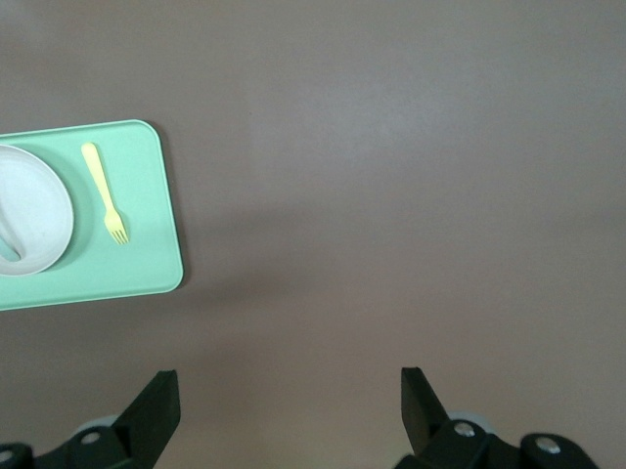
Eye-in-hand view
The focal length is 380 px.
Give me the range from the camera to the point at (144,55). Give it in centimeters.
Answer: 53.8 cm
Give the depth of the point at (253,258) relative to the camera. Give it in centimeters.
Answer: 59.7 cm
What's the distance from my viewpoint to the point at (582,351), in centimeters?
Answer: 63.0 cm
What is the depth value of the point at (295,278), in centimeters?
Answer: 60.3 cm
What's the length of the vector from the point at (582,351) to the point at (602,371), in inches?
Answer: 2.1 in
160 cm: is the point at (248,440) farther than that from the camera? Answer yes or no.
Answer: No
